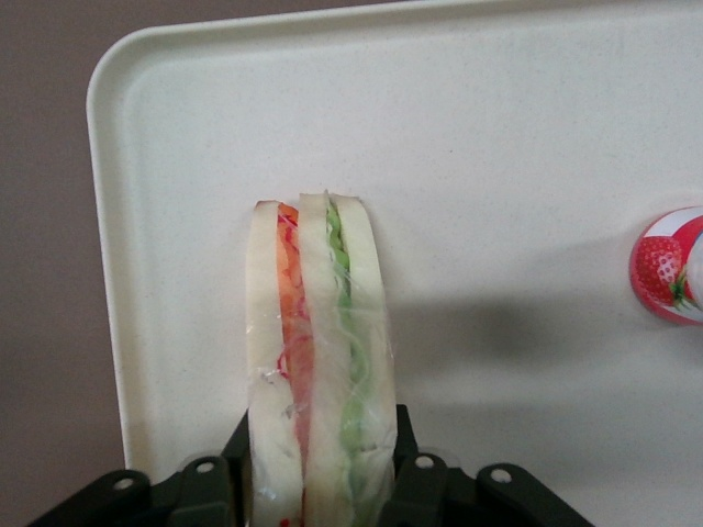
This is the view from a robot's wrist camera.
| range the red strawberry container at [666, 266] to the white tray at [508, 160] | 73 mm |
